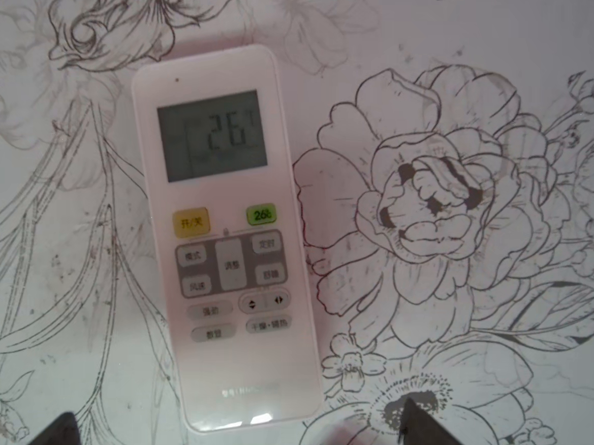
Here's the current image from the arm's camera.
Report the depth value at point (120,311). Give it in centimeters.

13.5

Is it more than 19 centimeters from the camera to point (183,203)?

no

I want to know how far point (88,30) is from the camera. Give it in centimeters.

13.3

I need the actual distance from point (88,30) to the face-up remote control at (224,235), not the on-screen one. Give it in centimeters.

9.9

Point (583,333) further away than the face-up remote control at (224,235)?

yes

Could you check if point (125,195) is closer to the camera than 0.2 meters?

yes

